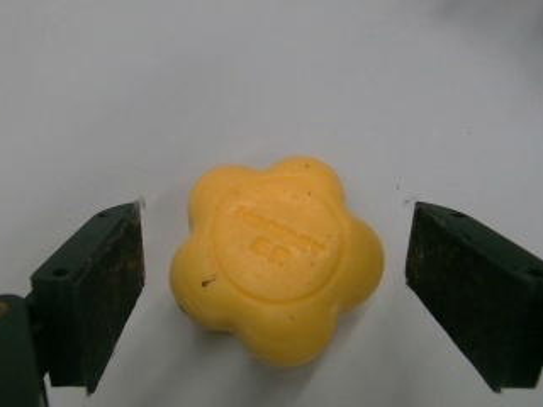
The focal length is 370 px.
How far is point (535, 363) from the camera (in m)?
0.07
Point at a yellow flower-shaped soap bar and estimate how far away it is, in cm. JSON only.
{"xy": [277, 267], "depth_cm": 10.4}
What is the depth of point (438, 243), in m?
0.09
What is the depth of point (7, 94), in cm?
17.3
